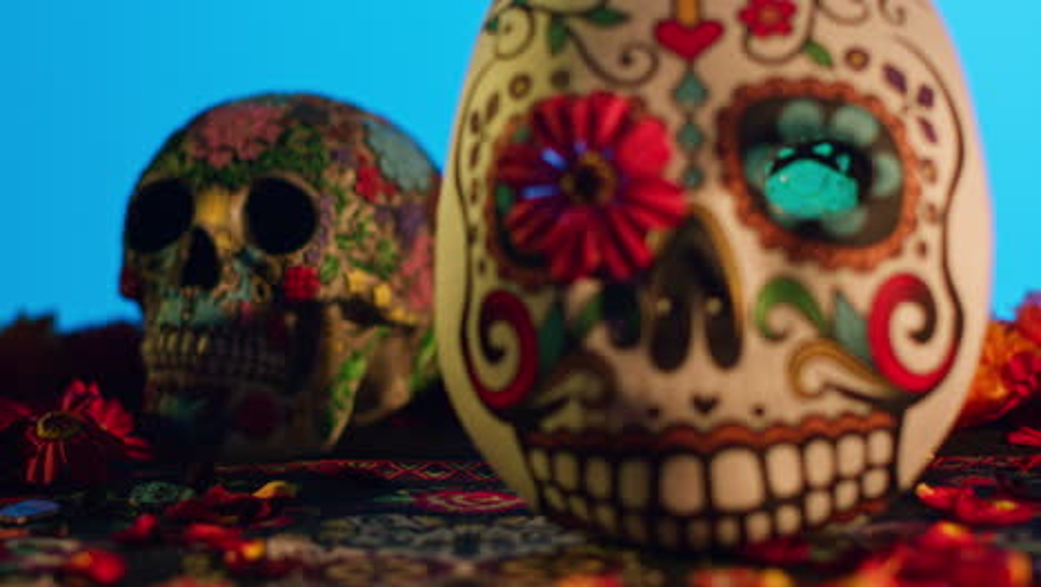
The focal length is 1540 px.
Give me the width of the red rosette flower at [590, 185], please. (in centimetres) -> Around 4.4 cm
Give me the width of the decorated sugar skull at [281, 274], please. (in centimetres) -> Around 10.8 cm
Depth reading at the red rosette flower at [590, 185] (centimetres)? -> Around 37.4 cm
